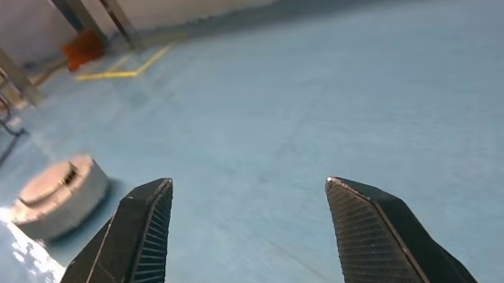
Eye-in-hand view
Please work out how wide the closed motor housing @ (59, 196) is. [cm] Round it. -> Maybe 9 cm.
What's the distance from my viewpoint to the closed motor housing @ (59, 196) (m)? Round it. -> Somewhere near 0.32 m.
